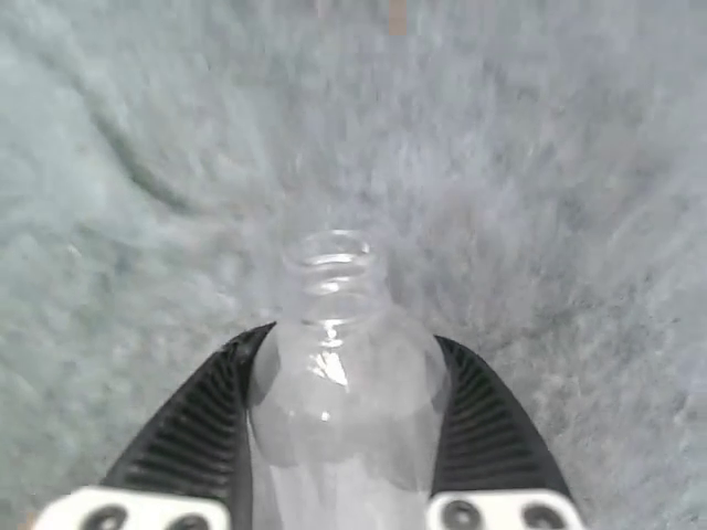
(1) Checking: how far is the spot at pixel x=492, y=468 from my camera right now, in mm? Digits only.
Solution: 85
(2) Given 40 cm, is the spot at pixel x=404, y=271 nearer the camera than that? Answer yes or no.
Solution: Yes.
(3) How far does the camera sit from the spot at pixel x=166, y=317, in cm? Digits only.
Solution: 16.4
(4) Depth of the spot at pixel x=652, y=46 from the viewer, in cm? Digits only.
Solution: 17.1
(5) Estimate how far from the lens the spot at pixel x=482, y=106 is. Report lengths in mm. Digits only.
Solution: 165
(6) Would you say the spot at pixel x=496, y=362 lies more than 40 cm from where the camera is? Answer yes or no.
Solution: No.
